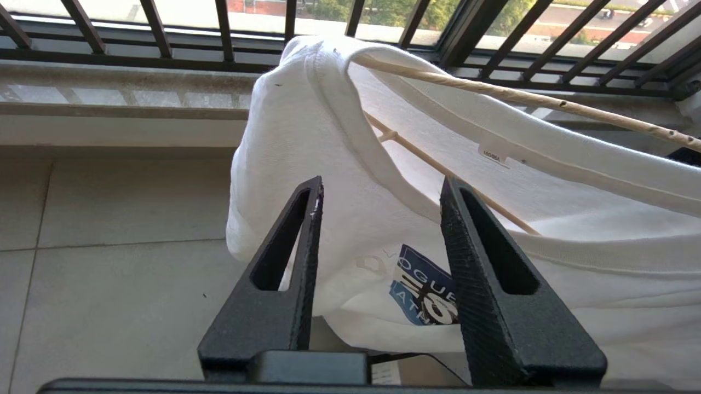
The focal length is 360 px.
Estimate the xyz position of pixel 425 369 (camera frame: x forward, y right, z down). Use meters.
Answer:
(0.769, 0.165, 0.365)

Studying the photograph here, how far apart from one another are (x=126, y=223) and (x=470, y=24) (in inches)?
41.33

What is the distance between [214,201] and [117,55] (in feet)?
1.47

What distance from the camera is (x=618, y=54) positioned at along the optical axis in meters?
1.00

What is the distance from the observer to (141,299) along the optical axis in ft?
3.09

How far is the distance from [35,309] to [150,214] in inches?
13.59

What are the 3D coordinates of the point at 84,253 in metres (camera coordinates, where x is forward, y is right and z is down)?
(0.958, -0.720, 0.141)

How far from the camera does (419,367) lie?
0.77 metres

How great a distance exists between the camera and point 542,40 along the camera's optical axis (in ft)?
3.03

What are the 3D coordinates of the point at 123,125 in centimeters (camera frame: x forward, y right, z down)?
(90.0, -57.6, -19.4)

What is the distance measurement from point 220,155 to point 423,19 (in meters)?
0.69

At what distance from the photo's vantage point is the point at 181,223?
3.408ft

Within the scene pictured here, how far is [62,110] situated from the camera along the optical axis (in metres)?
0.81

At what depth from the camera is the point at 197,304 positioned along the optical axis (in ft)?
3.16

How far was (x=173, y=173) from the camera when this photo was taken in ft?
3.58

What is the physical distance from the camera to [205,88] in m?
0.87

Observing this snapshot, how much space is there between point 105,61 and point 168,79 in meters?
0.14

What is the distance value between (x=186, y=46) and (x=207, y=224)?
0.48 m
